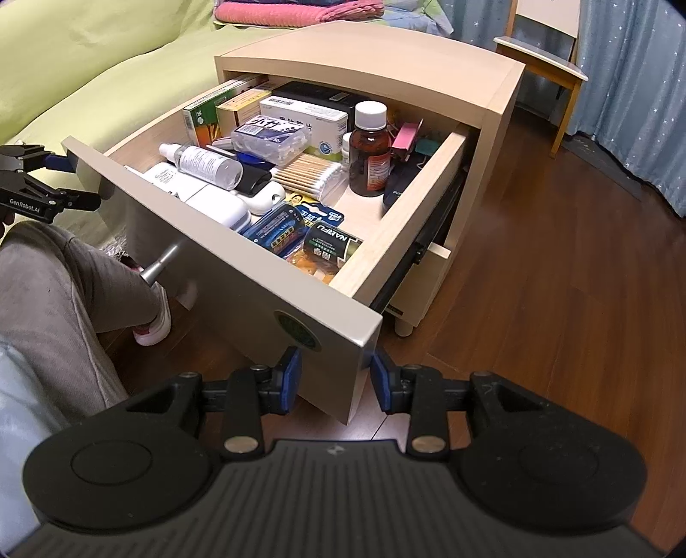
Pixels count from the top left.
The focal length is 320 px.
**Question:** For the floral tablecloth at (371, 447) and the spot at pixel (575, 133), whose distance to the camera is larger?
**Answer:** The camera can't see the floral tablecloth from here.

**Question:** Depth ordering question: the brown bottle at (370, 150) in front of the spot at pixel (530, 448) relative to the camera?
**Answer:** Nope.

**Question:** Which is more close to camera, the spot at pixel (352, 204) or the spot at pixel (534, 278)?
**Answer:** The spot at pixel (352, 204).

